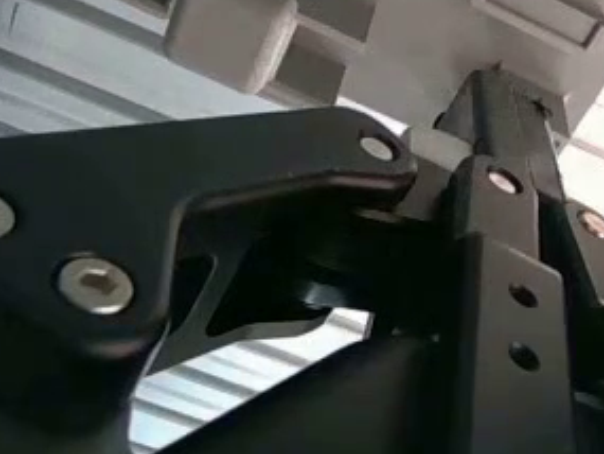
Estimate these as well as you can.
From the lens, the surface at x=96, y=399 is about 0.077 m away.
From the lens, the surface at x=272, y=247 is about 0.112 m away.
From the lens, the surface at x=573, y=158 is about 0.389 m away.
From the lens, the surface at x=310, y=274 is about 0.114 m away.
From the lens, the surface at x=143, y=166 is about 0.095 m away.
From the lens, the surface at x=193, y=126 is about 0.105 m away.
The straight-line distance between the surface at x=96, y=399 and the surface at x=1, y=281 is 0.013 m.
